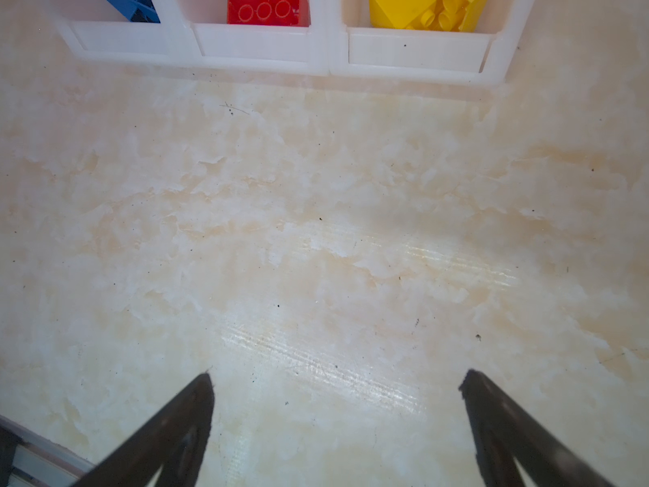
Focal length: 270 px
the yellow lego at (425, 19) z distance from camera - 191 millimeters
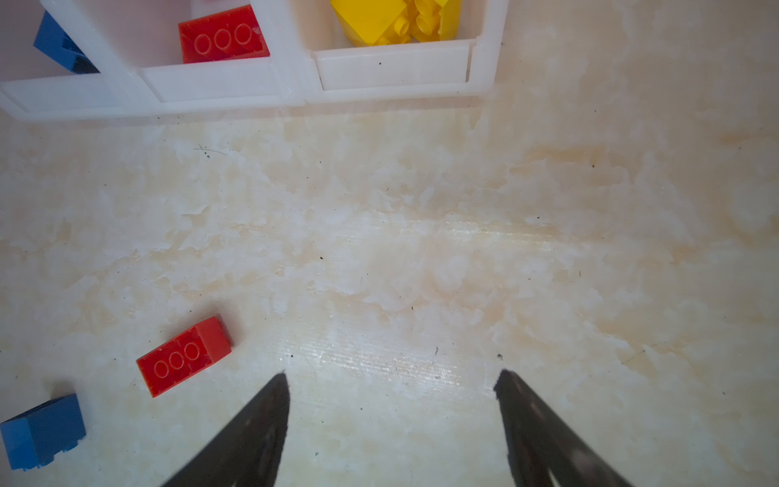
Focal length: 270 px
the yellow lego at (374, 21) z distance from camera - 168 millimeters
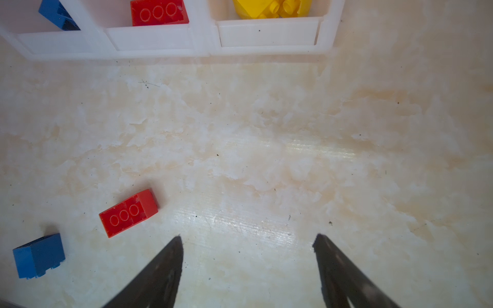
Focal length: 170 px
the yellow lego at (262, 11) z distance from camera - 164 millimeters
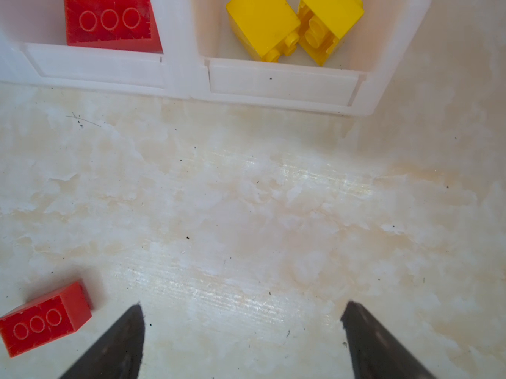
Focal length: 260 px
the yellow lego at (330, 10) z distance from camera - 143 millimeters
